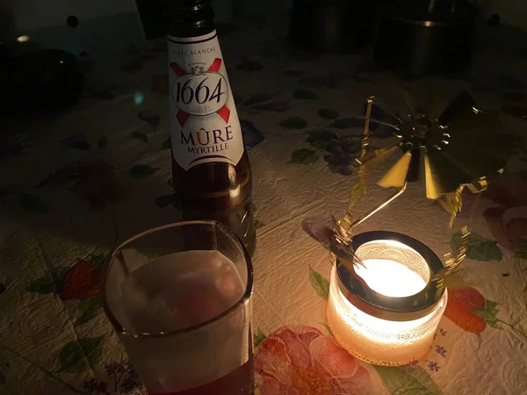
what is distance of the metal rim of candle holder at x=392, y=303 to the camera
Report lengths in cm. Approximately 42.6 centimeters.
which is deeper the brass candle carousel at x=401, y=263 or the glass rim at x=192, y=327 The more distant is the brass candle carousel.
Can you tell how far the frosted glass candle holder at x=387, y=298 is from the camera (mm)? Depth: 428 millimeters.
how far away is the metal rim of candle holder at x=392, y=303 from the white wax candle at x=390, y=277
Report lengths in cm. About 4.6 centimeters apart.
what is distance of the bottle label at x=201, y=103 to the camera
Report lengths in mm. 475 millimeters or so.
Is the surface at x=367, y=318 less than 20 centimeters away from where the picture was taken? nope
